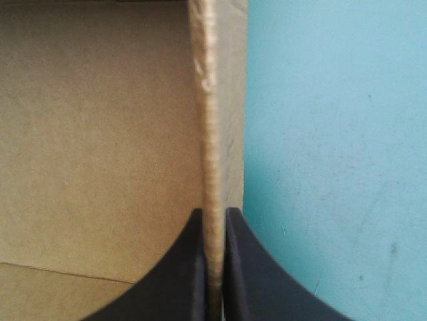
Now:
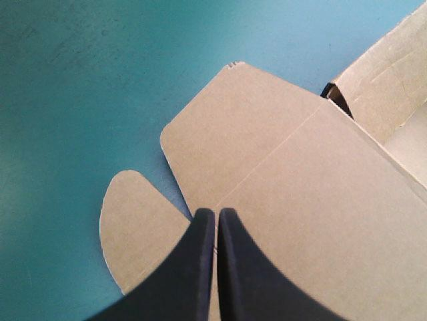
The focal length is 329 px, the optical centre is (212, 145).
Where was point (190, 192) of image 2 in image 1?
out of view
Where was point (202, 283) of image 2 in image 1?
on the gripper
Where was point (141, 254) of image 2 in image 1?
out of view
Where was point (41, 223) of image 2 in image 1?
out of view
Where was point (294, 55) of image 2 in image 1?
[327, 127]
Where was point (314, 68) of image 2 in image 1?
[359, 138]
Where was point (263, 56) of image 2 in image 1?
[287, 140]
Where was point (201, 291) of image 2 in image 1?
on the gripper
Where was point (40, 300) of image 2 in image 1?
out of view
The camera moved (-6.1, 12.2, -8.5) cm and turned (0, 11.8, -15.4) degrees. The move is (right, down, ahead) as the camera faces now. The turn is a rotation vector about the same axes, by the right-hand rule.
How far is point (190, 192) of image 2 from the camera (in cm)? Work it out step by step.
Match in image 1: out of view, so can't triangulate
Depth ≈ 35.8 cm
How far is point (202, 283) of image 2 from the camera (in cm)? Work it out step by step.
Match in image 1: it moves with the camera, so can't triangulate
Depth ≈ 7.3 cm
